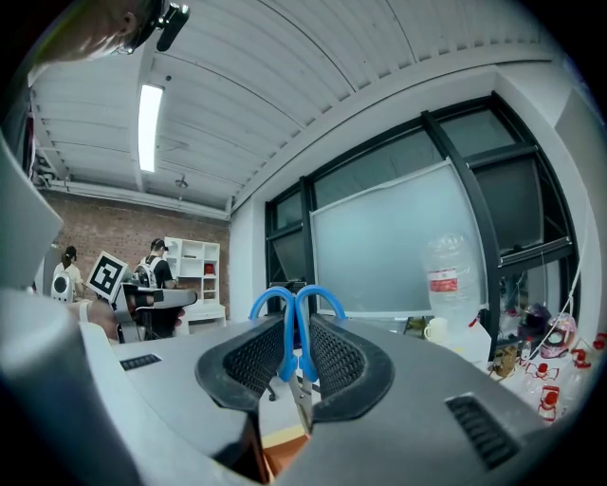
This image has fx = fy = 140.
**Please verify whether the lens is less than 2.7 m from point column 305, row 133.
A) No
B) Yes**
B

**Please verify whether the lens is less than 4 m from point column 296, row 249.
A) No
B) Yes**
B

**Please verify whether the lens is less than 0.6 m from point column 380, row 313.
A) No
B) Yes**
A

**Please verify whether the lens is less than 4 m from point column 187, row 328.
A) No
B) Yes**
B

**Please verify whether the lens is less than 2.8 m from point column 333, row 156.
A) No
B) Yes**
B

